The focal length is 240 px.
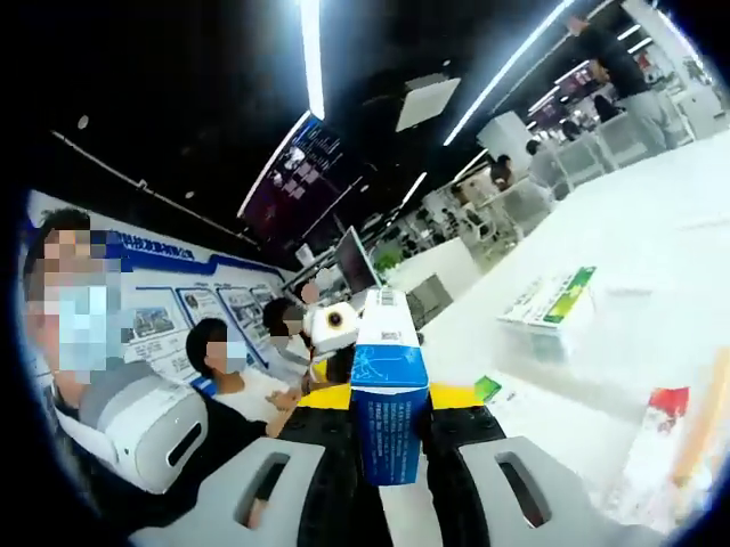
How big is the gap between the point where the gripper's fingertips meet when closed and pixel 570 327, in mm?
220

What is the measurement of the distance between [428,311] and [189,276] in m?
2.322

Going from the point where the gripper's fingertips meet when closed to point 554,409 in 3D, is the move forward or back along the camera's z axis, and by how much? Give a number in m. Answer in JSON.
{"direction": "forward", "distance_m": 0.052}

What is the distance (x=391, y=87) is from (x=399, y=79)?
0.501ft

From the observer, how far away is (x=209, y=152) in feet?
5.178

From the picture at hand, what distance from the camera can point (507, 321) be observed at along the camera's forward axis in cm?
30.7

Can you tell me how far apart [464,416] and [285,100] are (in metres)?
2.526

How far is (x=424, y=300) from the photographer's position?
2.164 metres

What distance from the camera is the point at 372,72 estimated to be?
193.3 centimetres

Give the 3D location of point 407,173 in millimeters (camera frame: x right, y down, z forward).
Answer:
(378, -2199, 4760)

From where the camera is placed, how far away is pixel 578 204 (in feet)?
2.055

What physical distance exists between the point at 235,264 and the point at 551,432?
11.860 ft

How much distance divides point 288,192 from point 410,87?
2576 millimetres

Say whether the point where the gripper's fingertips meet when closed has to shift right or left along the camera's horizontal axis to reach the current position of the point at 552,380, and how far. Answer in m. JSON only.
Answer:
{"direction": "right", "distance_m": 0.179}

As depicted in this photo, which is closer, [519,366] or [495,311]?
[519,366]

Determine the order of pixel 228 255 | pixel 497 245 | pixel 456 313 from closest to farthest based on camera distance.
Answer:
1. pixel 456 313
2. pixel 228 255
3. pixel 497 245

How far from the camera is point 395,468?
89mm

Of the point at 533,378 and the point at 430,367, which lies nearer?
the point at 533,378

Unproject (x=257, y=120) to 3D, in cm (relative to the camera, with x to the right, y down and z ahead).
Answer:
(-125.3, -149.1, 166.3)

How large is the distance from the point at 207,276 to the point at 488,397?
270.2cm

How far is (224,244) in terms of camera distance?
8.819ft

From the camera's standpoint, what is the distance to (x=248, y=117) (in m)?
1.564

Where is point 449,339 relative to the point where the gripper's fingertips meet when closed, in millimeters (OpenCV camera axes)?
(121, 79, 382)

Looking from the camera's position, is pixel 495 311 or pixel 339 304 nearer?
pixel 339 304

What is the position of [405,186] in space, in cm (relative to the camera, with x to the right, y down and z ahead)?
(33.0, -192.8, 482.4)

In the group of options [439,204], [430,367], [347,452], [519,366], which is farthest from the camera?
[439,204]

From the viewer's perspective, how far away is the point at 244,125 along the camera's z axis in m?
1.624
